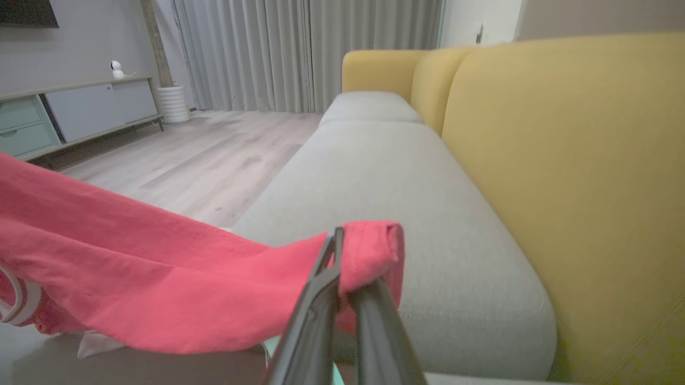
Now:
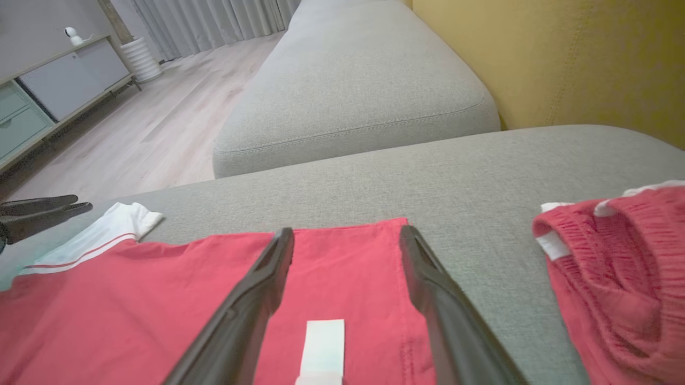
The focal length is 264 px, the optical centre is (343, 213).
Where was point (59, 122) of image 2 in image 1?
[66, 143]
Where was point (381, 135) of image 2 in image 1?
[418, 329]
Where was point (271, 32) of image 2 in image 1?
[301, 111]
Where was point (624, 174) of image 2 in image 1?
out of view
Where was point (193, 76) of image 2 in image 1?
[217, 131]
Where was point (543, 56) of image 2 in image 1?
[629, 290]
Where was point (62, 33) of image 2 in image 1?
[107, 64]
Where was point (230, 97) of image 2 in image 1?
[246, 164]
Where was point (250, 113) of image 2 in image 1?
[260, 242]
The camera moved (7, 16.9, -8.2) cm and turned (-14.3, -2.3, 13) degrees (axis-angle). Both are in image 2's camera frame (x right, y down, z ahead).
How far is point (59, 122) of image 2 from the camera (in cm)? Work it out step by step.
Same point in image 1: (66, 143)
Lens distortion: too large to triangulate
Depth by eye ~ 169.1 cm
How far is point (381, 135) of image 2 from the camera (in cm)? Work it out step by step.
Same point in image 1: (418, 329)
Lens distortion: small
Corrected for the turn = (418, 329) rotated by (14.3, 2.3, -13) degrees = (440, 239)
Shift in y = 239 - 135 = 104 px
Pixels from centre = 239 - 213 = 26 px
Depth = (focal length * move down - pixels from centre * move ahead) / shift = (264 * 16.9 - 26 * (-8.2)) / 104 = (4461.6 - (-213.2)) / 104 = 4674.8 / 104 = 45.0 cm
